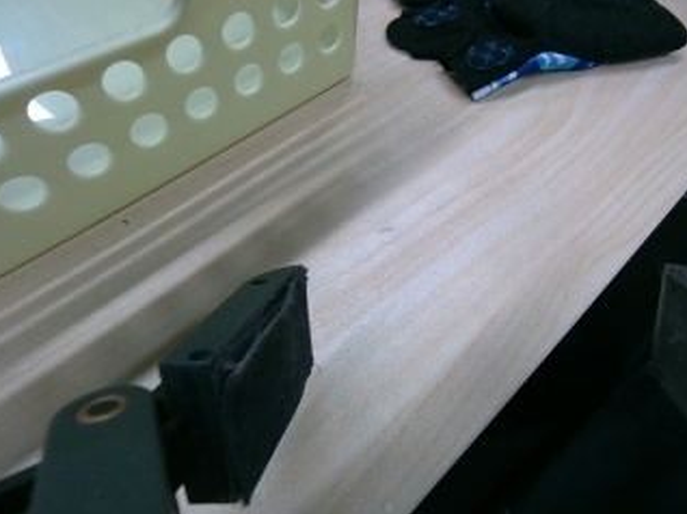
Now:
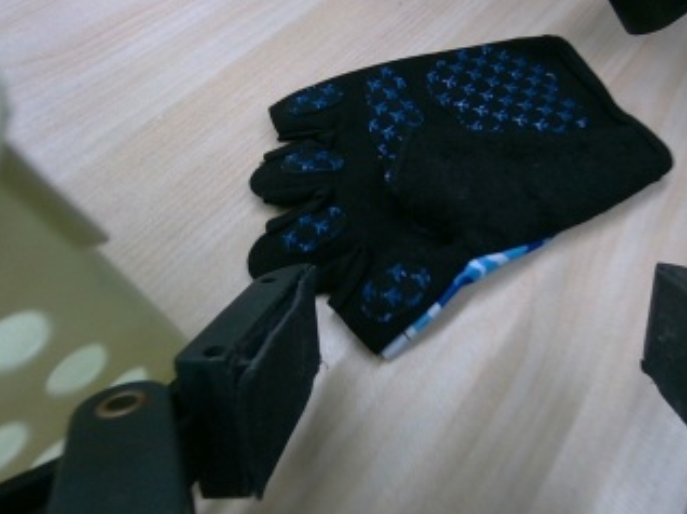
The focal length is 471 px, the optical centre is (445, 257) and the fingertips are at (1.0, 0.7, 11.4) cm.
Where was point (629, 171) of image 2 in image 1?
[656, 34]
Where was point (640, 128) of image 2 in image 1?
[669, 12]
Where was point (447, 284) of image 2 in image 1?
[524, 61]
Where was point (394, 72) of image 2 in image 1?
out of view
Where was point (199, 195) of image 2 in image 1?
out of view
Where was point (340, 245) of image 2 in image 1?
[454, 26]
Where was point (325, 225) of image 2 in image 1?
[445, 14]
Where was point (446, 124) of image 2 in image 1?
out of view
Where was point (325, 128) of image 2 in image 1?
out of view
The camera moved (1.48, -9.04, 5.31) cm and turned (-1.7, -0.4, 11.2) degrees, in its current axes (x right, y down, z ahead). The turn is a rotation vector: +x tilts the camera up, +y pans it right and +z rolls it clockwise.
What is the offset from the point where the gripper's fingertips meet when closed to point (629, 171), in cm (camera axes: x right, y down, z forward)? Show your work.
Match in image 1: (656, 34)
Lens distortion: small
Corrected for the turn = (656, 34) rotated by (1.7, 0.4, -11.2) degrees = (614, -22)
Parallax in y = -22 - 171 = -193 px
Pixels from centre = -22 - 257 = -279 px
Depth = (focal length · move down - pixels from centre · move ahead) / parallax = (471 · (-9.04) - (-279) · 5.31) / (-193) = (-4257.84 - (-1481.49)) / (-193) = -2776.35 / (-193) = 14.4 cm
Right of the camera = (x - centre x) · depth / focal length = (629 - 445) · 14.4 / 471 = 5.6 cm
Down from the camera = (y - centre y) · depth / focal length = (171 - 257) · 14.4 / 471 = -2.6 cm
Offset = (right, down, depth) - fingertips = (5.6, -2.6, 14.4) - (1.0, 0.7, 11.4) = (4.6, -3.3, 3.0) cm
Between the fingers? no
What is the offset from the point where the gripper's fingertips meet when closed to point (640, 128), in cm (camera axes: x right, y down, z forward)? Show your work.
Match in image 1: (669, 12)
Lens distortion: small
Corrected for the turn = (669, 12) rotated by (1.7, 0.4, -11.2) degrees = (623, -47)
Parallax in y = -47 - 128 = -175 px
Pixels from centre = -47 - 257 = -304 px
Depth = (focal length · move down - pixels from centre · move ahead) / parallax = (471 · (-9.04) - (-304) · 5.31) / (-175) = (-4257.84 - (-1614.24)) / (-175) = -2643.6 / (-175) = 15.1 cm
Right of the camera = (x - centre x) · depth / focal length = (640 - 445) · 15.1 / 471 = 6.3 cm
Down from the camera = (y - centre y) · depth / focal length = (128 - 257) · 15.1 / 471 = -4.1 cm
Offset = (right, down, depth) - fingertips = (6.3, -4.1, 15.1) - (1.0, 0.7, 11.4) = (5.3, -4.8, 3.7) cm
Between the fingers? no
